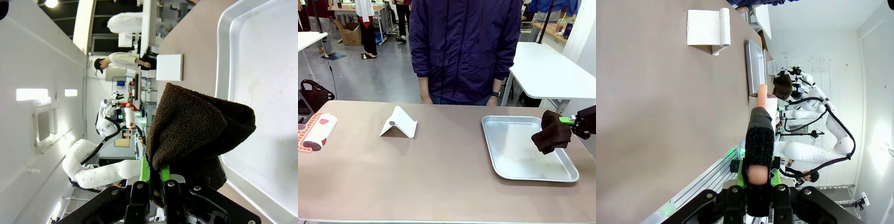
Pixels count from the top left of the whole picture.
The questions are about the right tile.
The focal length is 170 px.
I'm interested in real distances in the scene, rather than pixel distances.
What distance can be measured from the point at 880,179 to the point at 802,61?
3009 mm

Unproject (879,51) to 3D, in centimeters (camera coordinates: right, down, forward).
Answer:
(245.1, -113.8, 221.6)

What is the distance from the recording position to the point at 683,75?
0.37m

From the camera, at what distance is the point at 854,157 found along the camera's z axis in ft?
11.04

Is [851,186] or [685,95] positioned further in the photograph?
[851,186]

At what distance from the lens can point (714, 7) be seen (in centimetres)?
50.2

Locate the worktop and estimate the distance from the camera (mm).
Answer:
(661, 116), 307 mm

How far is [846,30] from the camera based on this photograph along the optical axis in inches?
121.10

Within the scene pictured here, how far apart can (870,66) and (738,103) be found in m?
3.43

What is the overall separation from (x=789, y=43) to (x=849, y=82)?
5.480 feet

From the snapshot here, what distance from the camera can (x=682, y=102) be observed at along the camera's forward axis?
371 millimetres

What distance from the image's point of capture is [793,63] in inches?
146.18

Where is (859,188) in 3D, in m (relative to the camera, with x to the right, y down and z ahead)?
(2.724, 1.756, 3.086)

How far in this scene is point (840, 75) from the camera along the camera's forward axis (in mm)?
3317

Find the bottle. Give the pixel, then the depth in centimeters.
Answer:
[759,140], 10.8 centimeters

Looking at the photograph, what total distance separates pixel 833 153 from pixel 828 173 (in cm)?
340.2

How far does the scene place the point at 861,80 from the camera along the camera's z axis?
3.12 meters

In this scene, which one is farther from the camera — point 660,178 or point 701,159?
point 701,159
